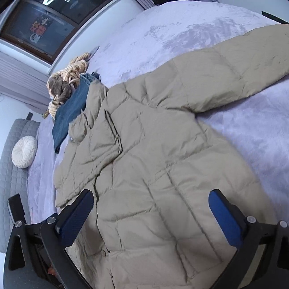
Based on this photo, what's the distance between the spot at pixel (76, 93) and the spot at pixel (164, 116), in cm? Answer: 64.3
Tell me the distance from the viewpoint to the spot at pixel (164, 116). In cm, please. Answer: 21.8
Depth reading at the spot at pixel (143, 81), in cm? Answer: 29.3
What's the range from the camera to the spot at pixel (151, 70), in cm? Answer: 32.6
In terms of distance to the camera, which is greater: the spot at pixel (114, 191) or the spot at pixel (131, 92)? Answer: spot at pixel (131, 92)
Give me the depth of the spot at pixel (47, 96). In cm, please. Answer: 161.4
